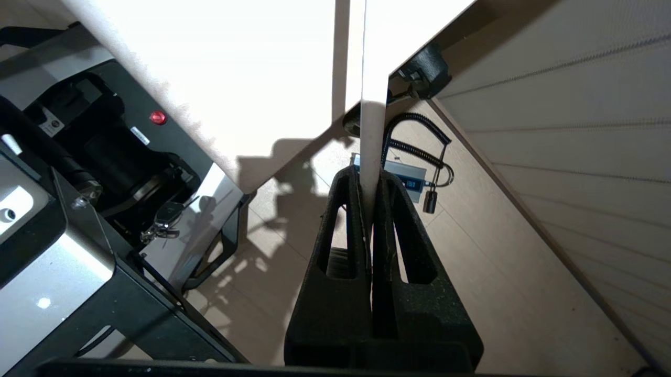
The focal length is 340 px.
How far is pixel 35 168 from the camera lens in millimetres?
307

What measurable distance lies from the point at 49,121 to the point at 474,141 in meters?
1.037

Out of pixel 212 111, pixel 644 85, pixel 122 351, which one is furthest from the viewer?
pixel 644 85

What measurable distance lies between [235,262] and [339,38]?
2.988 feet

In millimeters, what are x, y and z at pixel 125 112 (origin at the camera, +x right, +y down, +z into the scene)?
(-436, -156, 696)

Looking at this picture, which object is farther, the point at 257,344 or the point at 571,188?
the point at 257,344

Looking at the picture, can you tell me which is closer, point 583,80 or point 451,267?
point 583,80

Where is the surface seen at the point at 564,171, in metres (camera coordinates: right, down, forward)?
(0.504, -0.036, 0.744)

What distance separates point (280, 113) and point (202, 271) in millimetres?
667

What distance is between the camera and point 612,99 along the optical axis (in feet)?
1.624

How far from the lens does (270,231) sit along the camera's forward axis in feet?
3.291

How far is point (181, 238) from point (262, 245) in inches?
12.90

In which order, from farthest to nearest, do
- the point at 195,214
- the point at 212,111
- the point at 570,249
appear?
the point at 570,249 → the point at 195,214 → the point at 212,111

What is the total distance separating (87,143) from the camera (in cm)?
70.3

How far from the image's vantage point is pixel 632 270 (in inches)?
33.07

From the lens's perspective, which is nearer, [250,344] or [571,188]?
[571,188]

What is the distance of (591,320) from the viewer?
1220 mm

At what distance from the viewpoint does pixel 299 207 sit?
100.3cm

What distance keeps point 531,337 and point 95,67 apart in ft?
4.937

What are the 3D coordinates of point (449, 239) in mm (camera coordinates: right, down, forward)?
(367, 166, 1101)

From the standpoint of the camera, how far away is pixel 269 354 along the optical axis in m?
1.064

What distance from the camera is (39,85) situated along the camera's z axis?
25.41 inches

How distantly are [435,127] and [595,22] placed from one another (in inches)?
23.94
